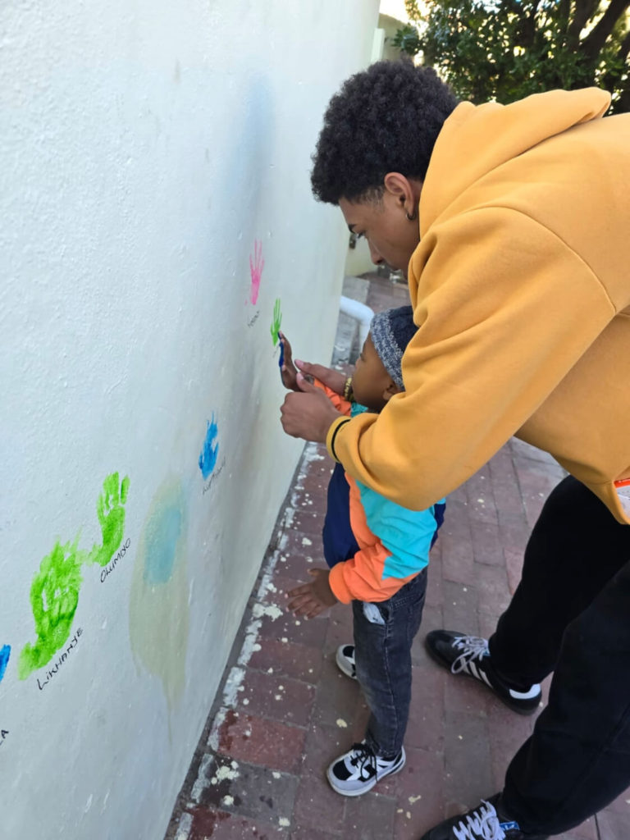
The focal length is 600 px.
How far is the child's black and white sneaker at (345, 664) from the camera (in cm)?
205.5
